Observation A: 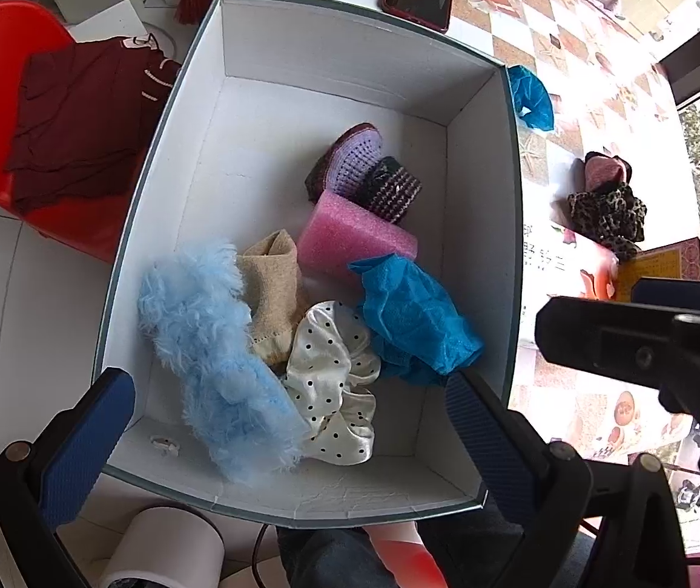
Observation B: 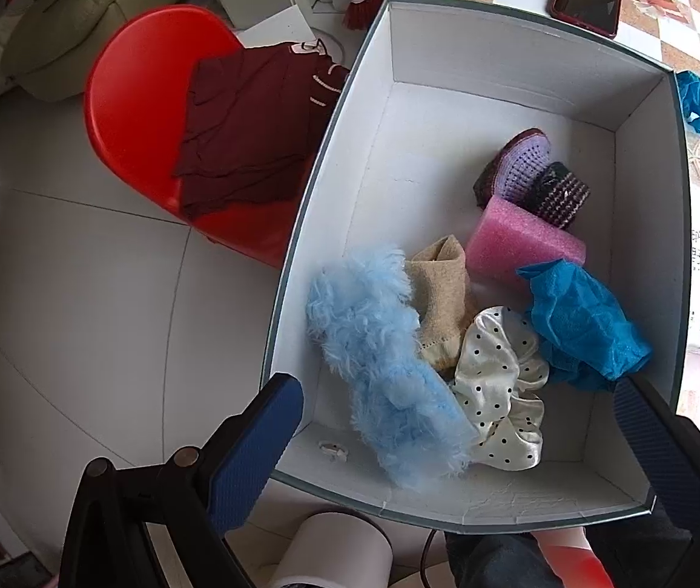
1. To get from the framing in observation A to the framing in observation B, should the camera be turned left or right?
left
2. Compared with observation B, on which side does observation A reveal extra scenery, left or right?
right
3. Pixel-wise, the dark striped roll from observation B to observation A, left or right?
left
